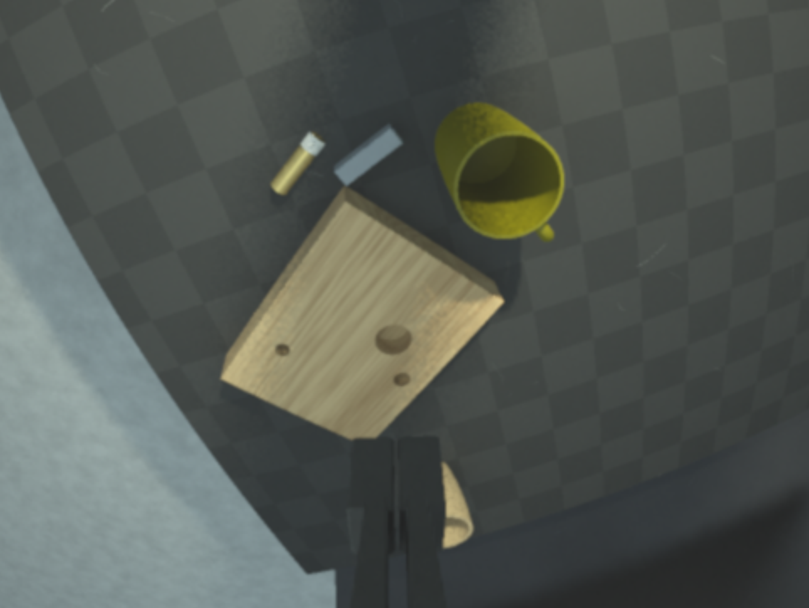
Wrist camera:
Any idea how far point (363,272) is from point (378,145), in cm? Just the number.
9.6

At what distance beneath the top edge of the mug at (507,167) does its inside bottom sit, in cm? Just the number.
8.7

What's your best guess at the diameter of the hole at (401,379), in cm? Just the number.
1.5

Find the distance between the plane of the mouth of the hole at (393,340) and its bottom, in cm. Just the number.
2.1

